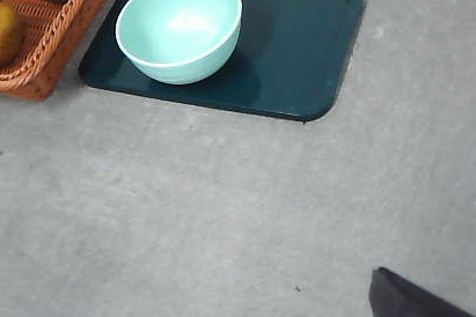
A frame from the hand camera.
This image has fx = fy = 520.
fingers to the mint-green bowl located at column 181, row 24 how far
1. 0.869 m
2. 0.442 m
2

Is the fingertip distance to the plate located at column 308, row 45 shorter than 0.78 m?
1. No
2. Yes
2

